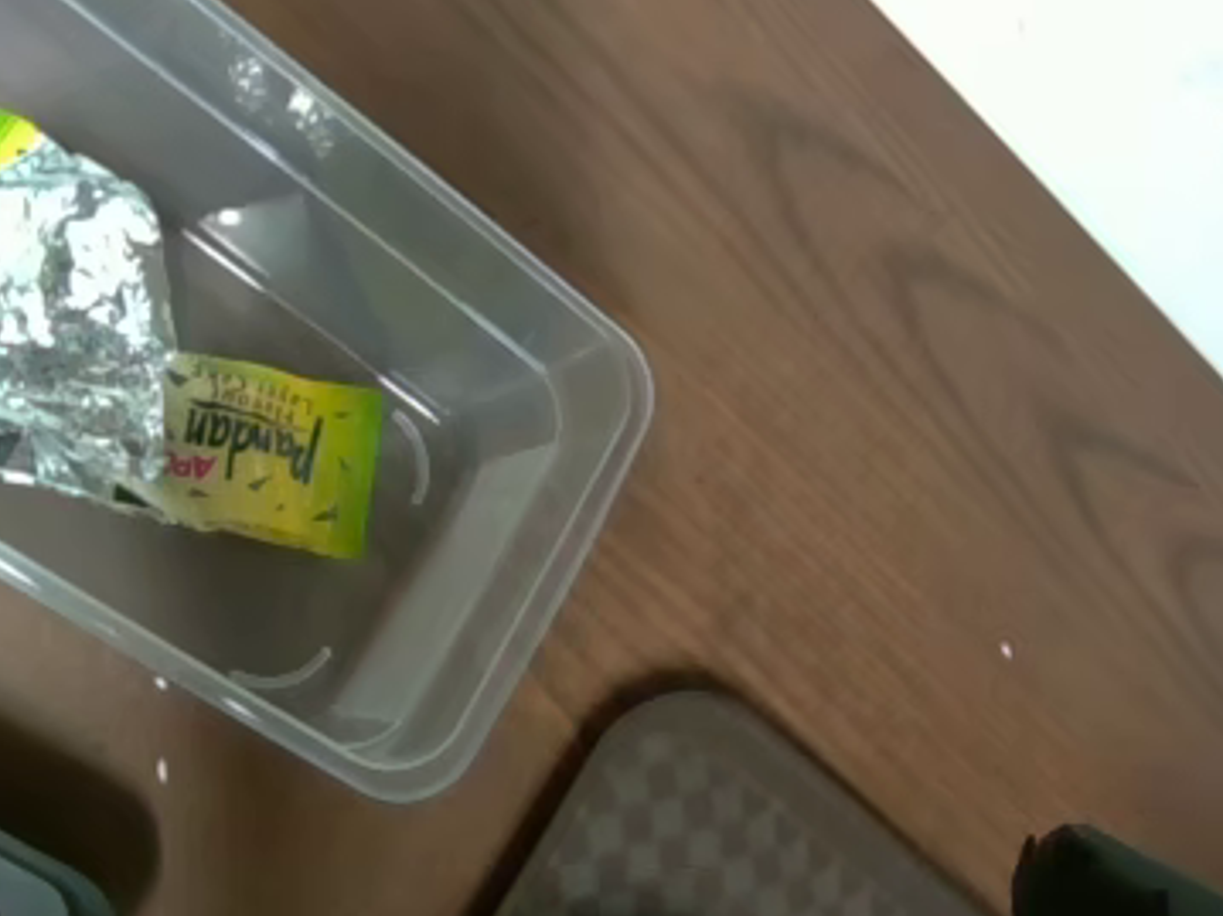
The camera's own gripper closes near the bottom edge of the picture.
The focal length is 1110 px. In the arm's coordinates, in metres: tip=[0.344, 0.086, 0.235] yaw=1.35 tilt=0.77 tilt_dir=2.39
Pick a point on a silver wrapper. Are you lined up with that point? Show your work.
Silver wrapper: at (49, 314)
Spot straight below the gripper: (112, 763)
Offset right in the image ≈ -0.027 m
Offset up in the image ≈ 0.118 m
Image right, in the arm's axes = (cos(yaw), sin(yaw)) = (cos(1.35), sin(1.35)) = (0.219, 0.976)
Image up, in the arm's axes = (-sin(yaw), cos(yaw)) = (-0.976, 0.219)
Move = offset right * image right + offset up * image up = -0.027 * (0.219, 0.976) + 0.118 * (-0.976, 0.219) = (-0.121, -0.001) m
New position = tip + move = (0.344, 0.086) + (-0.121, -0.001) = (0.223, 0.085) m
Length of the move = sqrt((-0.121)^2 + (-0.001)^2) = 0.121 m
Lined up (within 0.02 m)? 0.121 >= 0.02, so no
